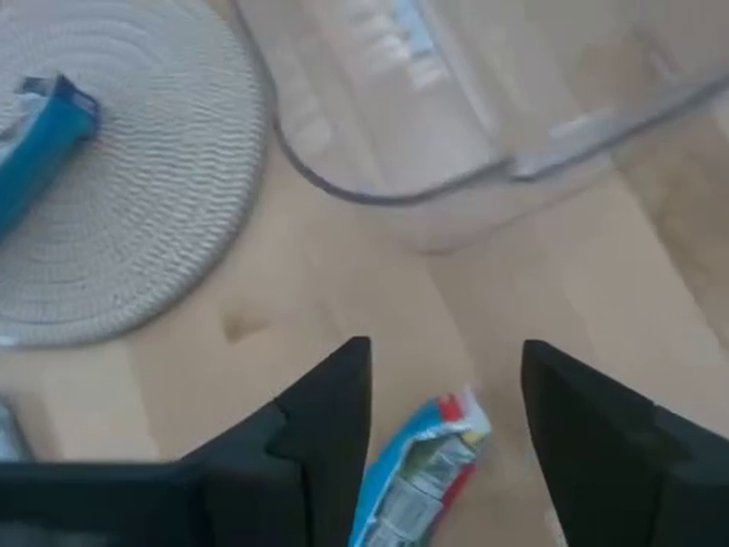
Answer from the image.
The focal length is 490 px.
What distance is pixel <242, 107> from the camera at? The distance from the camera to pixel <242, 107> is 24.3 cm.
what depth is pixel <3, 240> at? The range from the camera to pixel <3, 240> is 25.3 cm.
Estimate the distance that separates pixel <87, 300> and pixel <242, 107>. A straight line from pixel <87, 300> to pixel <242, 107> would be 11.6 cm long.
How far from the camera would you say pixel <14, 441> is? The distance from the camera to pixel <14, 441> comes out to 22.7 cm.
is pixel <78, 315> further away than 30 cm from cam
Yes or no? no
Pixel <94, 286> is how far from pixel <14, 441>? Straight-line distance, pixel <14, 441> to pixel <94, 286>: 7.5 cm.
